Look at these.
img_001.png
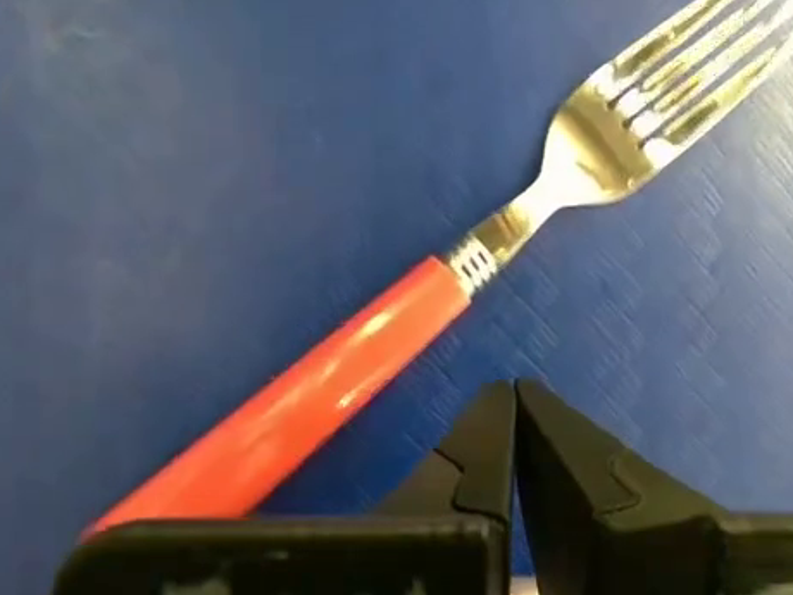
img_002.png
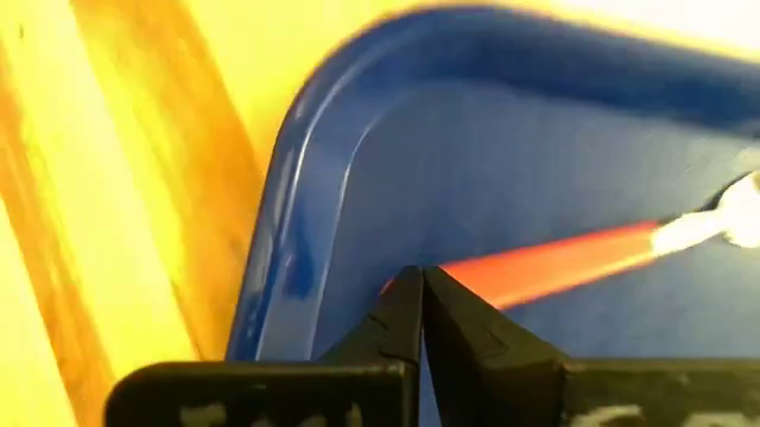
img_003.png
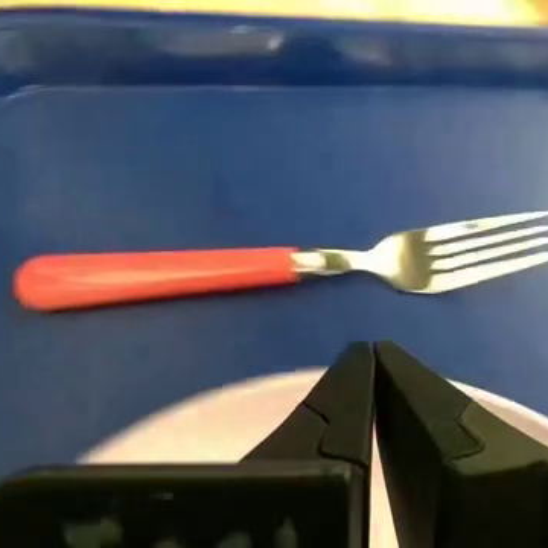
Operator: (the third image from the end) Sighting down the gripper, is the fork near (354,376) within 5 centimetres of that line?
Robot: Yes.
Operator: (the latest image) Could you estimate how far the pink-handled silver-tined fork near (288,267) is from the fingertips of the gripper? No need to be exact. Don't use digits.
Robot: Eight centimetres.
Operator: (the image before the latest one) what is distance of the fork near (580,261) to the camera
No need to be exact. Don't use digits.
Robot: Fourteen centimetres.
